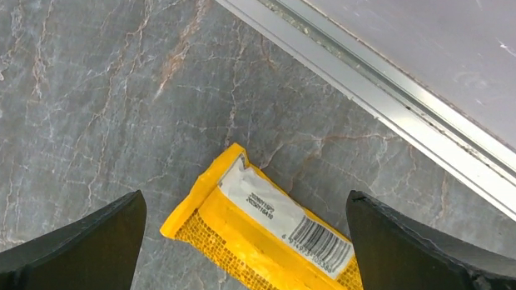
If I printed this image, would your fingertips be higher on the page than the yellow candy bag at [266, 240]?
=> Yes.
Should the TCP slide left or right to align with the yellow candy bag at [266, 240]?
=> Right.
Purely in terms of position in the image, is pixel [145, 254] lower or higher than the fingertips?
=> Lower.
